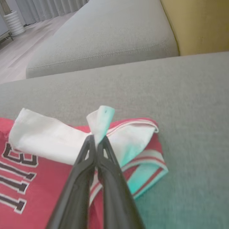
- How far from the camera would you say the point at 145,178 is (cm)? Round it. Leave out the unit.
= 14
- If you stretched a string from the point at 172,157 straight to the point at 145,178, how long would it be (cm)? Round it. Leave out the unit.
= 4
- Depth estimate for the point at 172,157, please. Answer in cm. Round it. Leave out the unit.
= 16
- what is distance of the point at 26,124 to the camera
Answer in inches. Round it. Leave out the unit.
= 5
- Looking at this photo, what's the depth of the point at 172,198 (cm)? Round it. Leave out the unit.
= 14
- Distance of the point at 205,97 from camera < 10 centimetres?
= no
